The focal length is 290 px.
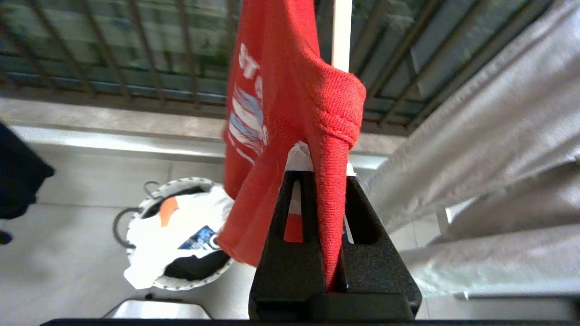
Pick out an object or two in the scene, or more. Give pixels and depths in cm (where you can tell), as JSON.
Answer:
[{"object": "basket", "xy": [181, 183], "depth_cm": 99.8}, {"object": "red garment", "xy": [290, 90]}]

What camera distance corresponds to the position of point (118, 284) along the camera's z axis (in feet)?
3.878

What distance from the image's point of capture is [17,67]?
1049mm

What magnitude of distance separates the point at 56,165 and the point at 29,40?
61.5 centimetres

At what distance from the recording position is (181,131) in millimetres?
1132

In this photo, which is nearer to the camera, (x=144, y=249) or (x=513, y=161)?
(x=513, y=161)

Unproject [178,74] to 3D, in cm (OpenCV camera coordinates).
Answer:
(-39.0, -31.6, 103.8)

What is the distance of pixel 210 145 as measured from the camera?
1.238m

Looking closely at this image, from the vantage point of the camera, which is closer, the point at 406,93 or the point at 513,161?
the point at 513,161

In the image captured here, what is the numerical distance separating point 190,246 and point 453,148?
2.532 ft

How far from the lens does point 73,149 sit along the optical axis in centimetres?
135.0

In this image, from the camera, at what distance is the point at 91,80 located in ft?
3.567

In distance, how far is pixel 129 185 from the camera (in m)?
1.347

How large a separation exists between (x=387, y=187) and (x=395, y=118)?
57.1 cm

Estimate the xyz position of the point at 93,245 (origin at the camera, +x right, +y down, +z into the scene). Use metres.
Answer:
(-0.823, 0.341, 1.235)

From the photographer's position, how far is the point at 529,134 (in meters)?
0.423

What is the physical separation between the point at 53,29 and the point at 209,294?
39.37 inches
